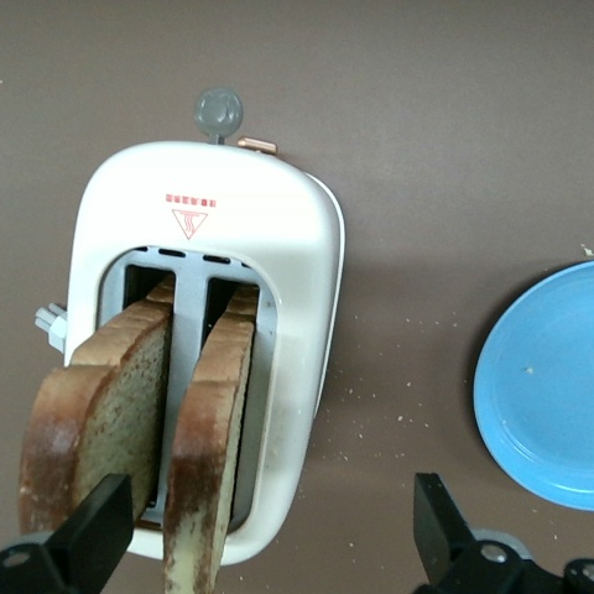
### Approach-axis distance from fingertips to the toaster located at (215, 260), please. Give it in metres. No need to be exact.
0.07

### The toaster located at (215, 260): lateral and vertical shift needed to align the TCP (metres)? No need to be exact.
0.03 left / 0.08 up

